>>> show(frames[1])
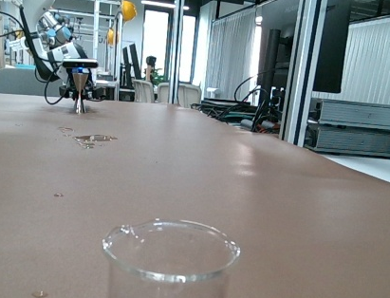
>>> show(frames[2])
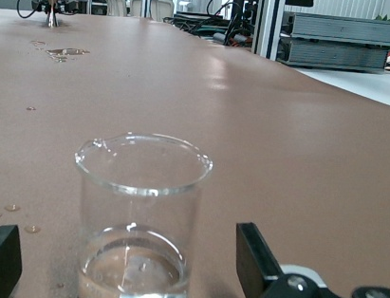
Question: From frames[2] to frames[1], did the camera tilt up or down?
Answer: up

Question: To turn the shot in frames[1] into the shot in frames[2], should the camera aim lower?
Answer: yes

